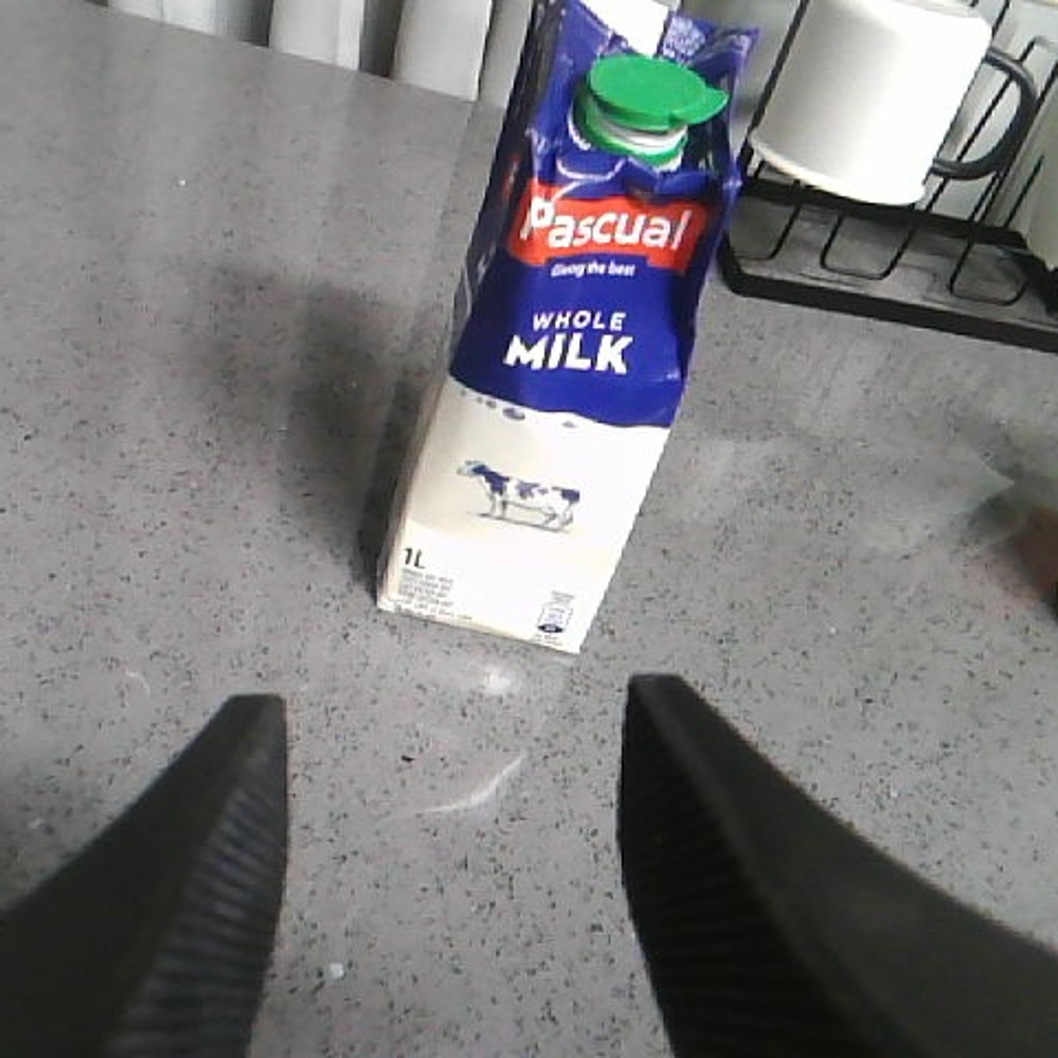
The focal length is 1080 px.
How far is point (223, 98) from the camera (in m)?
0.65
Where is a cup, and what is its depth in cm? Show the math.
Location: (873, 76)
Edges: (787, 54), (1016, 147)
Apparent size = √((1016 − 787)² + (147 − 54)²) = 247 px
Real size ≈ 13.1 cm
Distance = focal length × real size / apparent size = 1080 × 13.1 / 247 = 57.3 cm
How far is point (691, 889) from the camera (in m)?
0.09
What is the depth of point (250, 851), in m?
0.10
